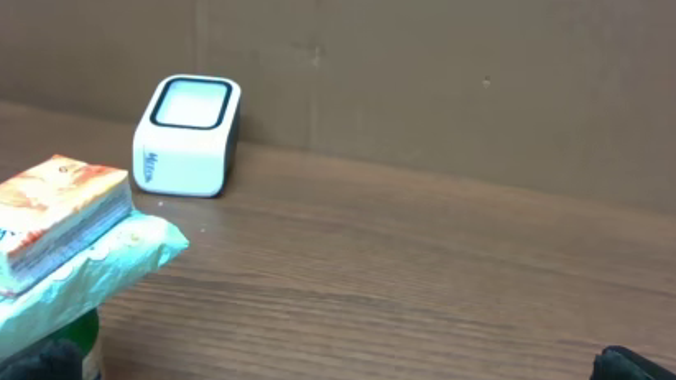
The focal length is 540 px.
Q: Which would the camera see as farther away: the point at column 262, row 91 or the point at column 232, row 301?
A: The point at column 262, row 91.
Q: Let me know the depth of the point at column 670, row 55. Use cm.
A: About 51.5 centimeters.
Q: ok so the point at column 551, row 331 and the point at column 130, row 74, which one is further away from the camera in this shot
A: The point at column 130, row 74.
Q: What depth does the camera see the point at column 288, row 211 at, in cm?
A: It's about 51.5 centimeters away.
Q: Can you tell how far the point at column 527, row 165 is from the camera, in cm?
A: I'd estimate 59.3 centimeters.
